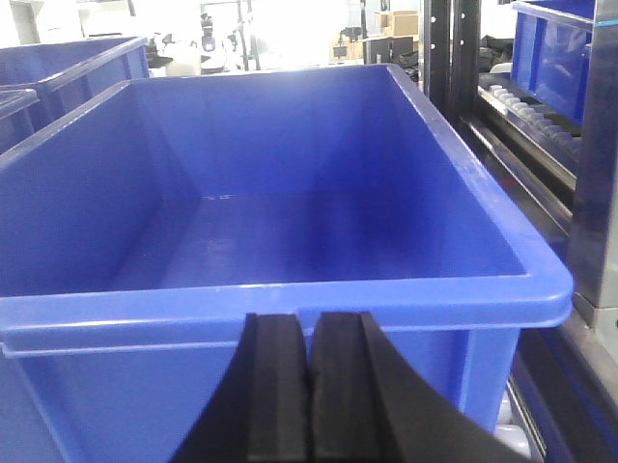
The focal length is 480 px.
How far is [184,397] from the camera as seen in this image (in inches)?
9.23

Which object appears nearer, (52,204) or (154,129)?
(52,204)

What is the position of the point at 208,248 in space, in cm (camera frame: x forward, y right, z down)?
(55.4, -11.6, 3.8)

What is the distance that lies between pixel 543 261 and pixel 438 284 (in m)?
0.051

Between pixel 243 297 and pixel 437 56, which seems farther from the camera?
pixel 437 56

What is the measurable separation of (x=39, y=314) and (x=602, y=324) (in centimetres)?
38.2

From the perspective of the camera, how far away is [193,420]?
24.4 centimetres

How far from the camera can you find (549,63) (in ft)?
2.901

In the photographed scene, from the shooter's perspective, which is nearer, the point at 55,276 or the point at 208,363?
the point at 208,363

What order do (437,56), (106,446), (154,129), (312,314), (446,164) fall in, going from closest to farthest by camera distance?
(312,314), (106,446), (446,164), (154,129), (437,56)

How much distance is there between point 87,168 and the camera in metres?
0.475

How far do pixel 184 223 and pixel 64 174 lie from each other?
0.195 meters

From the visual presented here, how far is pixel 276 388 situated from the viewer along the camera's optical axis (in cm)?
8.6

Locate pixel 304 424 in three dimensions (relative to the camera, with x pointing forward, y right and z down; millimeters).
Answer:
(78, -1, 34)

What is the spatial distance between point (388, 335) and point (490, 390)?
6.5 cm

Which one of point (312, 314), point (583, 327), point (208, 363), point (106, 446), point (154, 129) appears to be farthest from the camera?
point (154, 129)

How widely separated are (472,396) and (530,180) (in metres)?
0.519

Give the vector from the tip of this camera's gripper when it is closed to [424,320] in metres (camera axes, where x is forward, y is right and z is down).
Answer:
(0.080, 0.048, 0.014)

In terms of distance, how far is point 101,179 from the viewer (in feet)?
1.647

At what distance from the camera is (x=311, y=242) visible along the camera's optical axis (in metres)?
0.549

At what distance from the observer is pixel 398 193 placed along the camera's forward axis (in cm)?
52.7

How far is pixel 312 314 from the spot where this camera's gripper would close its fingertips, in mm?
78

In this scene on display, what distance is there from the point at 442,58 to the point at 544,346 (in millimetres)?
641

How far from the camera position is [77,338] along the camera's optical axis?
20.0 cm

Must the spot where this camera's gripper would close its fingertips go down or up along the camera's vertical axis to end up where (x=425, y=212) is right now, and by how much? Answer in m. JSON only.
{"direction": "up", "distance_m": 0.033}

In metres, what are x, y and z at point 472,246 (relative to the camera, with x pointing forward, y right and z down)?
(0.283, 0.097, 0.018)

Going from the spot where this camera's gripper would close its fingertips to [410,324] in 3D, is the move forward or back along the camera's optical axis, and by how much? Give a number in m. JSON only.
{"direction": "forward", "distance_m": 0.081}
